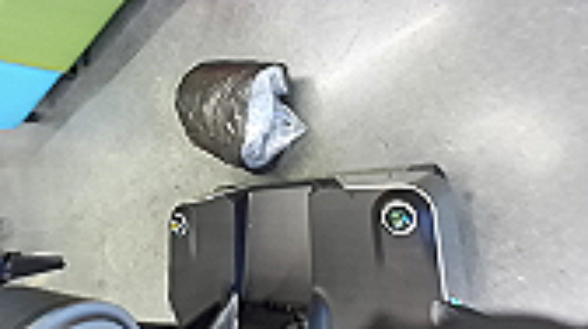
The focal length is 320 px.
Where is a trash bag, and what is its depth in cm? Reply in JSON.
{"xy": [243, 124], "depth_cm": 81.1}
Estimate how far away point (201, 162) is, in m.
1.160
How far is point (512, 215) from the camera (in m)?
0.679
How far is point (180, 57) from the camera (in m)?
1.193
